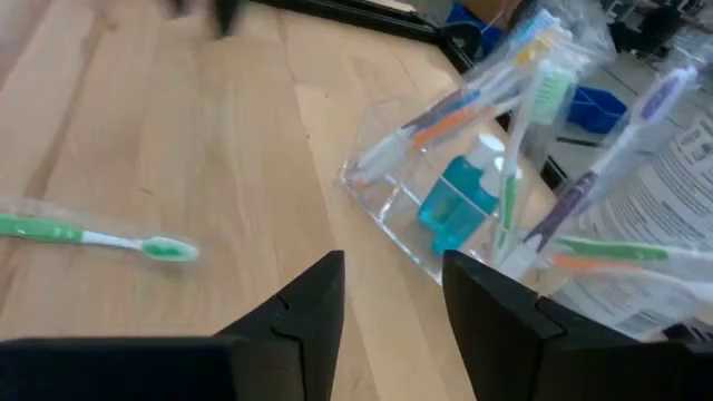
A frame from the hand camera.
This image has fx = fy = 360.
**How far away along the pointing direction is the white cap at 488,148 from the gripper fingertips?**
15.9cm

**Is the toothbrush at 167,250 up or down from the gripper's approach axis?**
down

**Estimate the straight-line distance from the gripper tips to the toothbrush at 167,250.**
17.5cm

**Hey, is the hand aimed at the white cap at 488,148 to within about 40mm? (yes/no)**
no

